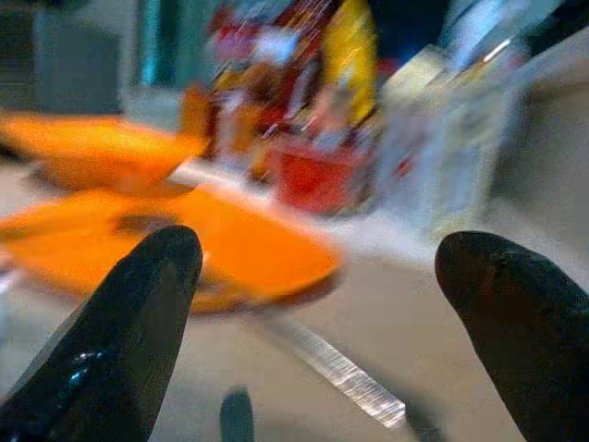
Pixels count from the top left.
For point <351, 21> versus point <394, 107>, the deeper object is point <351, 21>.
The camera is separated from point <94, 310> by 6.2 cm.
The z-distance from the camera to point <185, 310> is 9.1 cm.
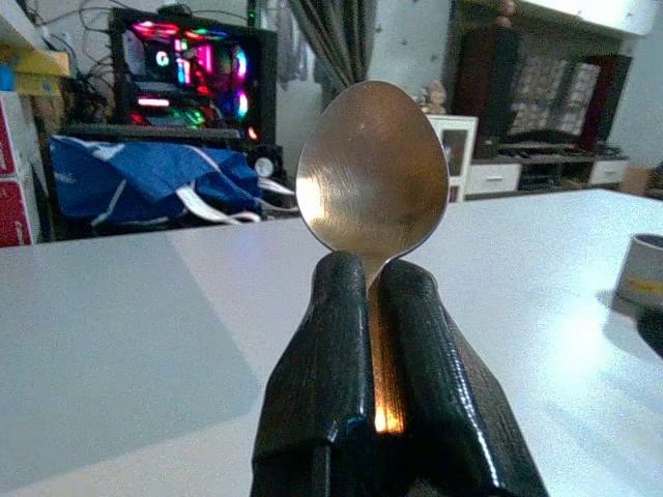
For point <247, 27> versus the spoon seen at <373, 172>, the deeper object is point <247, 27>.
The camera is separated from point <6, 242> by 58.7 cm.
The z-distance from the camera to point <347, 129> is 13.3 cm.
